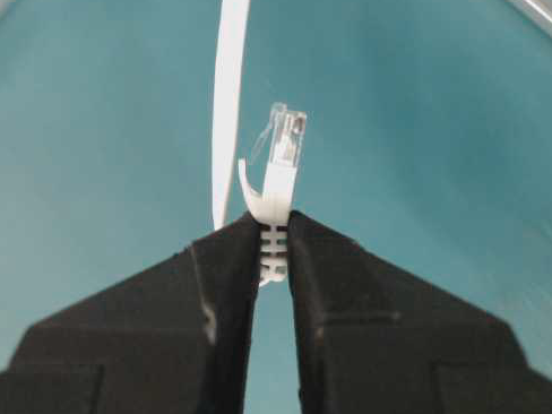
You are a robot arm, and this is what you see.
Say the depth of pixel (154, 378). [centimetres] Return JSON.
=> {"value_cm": 7.6}
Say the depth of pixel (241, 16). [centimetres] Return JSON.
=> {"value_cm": 23.5}
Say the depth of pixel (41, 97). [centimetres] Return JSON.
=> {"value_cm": 24.2}
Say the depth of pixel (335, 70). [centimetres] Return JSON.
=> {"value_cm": 23.1}
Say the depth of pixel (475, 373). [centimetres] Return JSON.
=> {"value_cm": 7.9}
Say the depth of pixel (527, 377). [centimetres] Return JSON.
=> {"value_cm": 7.8}
